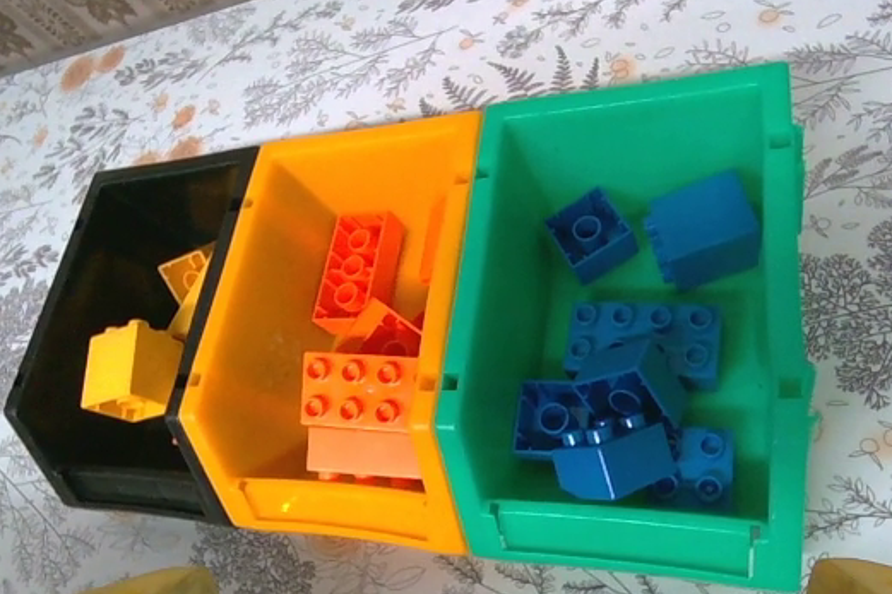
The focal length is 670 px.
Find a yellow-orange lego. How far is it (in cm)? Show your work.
Pixel: (132, 362)
Edges: (118, 417), (142, 320)
Size in the image = sqrt((142 - 118)^2 + (417 - 320)^2) = 100 px
Actual size ≈ 5.3 cm
Distance from the camera = focal length * actual size / size in the image = 670 * 5.3 / 100 = 35.5 cm
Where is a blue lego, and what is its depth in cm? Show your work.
Pixel: (702, 230)
Edges: (687, 187), (721, 277)
Size in the image = sqrt((721 - 687)^2 + (277 - 187)^2) = 96 px
Actual size ≈ 4.1 cm
Distance from the camera = focal length * actual size / size in the image = 670 * 4.1 / 96 = 28.6 cm
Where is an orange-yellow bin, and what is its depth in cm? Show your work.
Pixel: (403, 168)
Edges: (320, 533), (335, 133)
Size in the image = sqrt((335 - 320)^2 + (533 - 133)^2) = 400 px
Actual size ≈ 18.2 cm
Distance from the camera = focal length * actual size / size in the image = 670 * 18.2 / 400 = 30.5 cm
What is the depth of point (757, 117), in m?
0.248
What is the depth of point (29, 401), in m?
0.331
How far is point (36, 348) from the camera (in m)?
0.336
